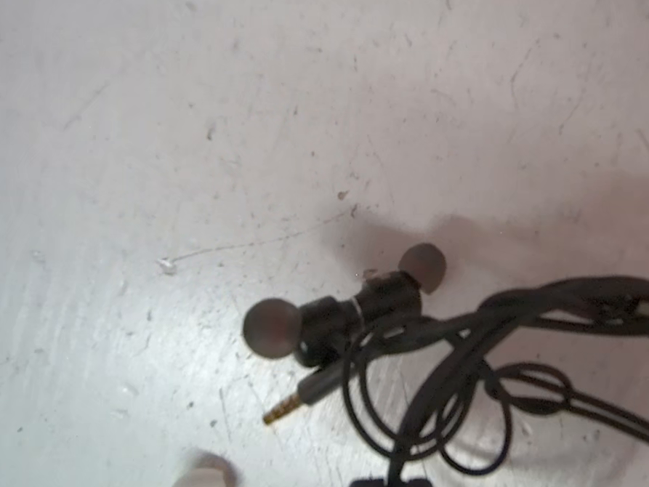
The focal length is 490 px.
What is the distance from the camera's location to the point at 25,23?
0.466 feet

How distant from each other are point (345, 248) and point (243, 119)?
0.133 ft

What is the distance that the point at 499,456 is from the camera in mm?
126

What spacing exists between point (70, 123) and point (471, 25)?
108 millimetres

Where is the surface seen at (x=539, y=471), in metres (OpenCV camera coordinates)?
(0.058, 0.057, 0.124)

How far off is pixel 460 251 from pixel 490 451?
51 mm

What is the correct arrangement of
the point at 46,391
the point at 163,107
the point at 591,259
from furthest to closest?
the point at 46,391
the point at 163,107
the point at 591,259

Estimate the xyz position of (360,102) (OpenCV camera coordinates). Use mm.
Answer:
(10, -33, 122)

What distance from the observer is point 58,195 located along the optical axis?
5.76 inches

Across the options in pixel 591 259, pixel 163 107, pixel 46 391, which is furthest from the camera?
pixel 46 391

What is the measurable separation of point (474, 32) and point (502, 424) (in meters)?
0.09

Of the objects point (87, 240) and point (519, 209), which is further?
point (87, 240)

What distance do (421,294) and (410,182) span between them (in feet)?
0.09

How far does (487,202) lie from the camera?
4.62 inches

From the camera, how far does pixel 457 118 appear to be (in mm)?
116

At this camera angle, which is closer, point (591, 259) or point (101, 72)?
point (591, 259)

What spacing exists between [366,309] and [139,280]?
0.219 ft

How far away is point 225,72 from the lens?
0.13 metres

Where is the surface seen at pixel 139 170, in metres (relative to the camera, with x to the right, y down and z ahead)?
(-0.048, -0.018, 0.139)

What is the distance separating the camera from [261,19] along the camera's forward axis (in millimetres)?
125

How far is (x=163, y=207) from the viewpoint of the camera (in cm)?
13.9

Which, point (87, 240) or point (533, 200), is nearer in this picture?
point (533, 200)

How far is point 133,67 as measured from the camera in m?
0.14
